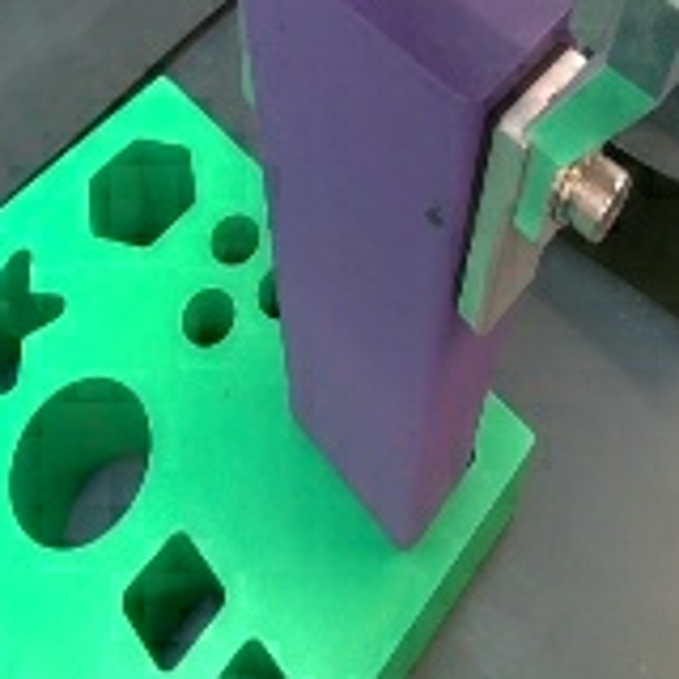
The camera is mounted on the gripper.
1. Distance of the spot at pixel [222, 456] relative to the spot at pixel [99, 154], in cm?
The distance is about 14.2 cm.
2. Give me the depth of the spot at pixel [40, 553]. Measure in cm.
I'd say 23.2 cm.
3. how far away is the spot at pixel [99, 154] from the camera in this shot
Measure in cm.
Maybe 31.6 cm.
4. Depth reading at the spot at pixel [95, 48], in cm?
It's about 38.6 cm away.
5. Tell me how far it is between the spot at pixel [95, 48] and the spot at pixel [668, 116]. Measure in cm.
Somewhere around 32.7 cm.
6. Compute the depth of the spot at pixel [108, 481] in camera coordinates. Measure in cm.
Around 29.5 cm.
